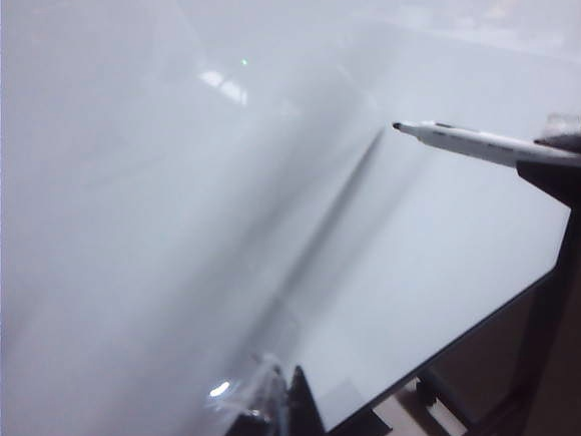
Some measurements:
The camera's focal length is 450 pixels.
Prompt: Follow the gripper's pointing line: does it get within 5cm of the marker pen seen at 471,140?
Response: no

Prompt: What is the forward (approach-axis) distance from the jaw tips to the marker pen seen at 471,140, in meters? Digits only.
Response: 0.174

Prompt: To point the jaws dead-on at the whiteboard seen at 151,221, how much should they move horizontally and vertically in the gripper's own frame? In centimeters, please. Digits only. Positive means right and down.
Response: -8.4, 4.5

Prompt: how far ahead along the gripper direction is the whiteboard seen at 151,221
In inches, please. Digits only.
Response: 5.4

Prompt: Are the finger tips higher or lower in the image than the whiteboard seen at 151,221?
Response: lower

